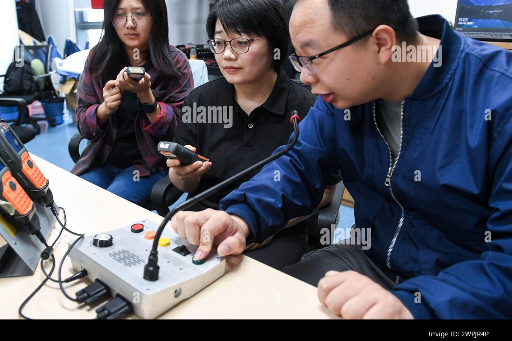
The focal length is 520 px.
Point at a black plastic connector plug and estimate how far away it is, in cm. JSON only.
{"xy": [115, 308], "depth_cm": 66.6}
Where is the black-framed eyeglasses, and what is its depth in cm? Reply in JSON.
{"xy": [310, 59], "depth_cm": 84.0}
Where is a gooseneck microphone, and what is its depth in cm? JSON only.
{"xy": [195, 199], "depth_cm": 72.2}
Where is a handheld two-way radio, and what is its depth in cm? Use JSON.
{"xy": [2, 187], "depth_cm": 74.5}
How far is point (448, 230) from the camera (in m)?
0.841
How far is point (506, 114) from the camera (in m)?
0.744
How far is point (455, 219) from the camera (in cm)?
81.8
